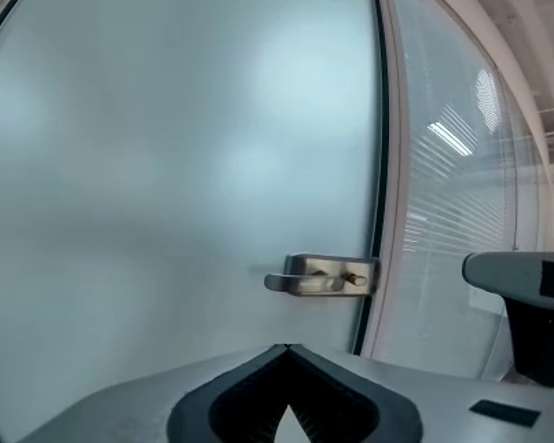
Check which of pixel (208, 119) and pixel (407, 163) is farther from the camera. Pixel (407, 163).
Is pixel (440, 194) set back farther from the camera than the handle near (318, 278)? Yes.
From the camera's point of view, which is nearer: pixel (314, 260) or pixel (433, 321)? Pixel (314, 260).
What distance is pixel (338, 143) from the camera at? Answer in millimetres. Approx. 358 millimetres.
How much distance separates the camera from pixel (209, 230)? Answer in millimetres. Approx. 288 millimetres.
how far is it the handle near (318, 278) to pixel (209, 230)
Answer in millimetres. Approx. 183 millimetres.
